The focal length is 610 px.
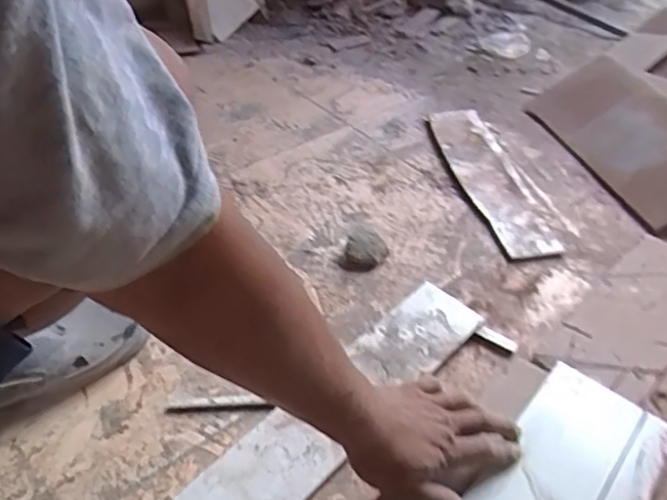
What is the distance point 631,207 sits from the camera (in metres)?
0.94

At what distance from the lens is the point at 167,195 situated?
28.0 cm

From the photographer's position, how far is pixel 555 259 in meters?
0.85

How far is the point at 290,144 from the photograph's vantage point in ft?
3.51

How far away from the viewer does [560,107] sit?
1140 mm

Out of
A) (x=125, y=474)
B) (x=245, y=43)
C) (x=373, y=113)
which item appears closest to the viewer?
(x=125, y=474)

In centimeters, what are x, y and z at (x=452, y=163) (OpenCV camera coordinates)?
(19.9, -14.5, 100.7)

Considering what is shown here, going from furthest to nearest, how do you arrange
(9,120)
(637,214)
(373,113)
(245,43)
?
(245,43) → (373,113) → (637,214) → (9,120)

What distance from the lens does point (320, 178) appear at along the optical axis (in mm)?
993

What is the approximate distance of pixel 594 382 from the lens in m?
0.60

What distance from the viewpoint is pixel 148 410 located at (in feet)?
2.16

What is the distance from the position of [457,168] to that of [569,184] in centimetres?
18.5

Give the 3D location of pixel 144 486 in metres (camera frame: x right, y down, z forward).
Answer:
(-0.182, 0.229, 0.597)

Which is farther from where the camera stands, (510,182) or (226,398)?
(510,182)

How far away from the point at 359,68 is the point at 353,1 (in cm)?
26.2

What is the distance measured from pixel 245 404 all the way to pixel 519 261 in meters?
0.43

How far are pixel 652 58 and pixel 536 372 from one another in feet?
2.52

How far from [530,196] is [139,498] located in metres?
0.70

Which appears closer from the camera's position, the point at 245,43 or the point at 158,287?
the point at 158,287

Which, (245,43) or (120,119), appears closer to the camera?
(120,119)

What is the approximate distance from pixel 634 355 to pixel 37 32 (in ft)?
2.05

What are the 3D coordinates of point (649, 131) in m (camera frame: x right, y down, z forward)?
(0.531, -0.199, 0.997)

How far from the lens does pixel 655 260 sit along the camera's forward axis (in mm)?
738
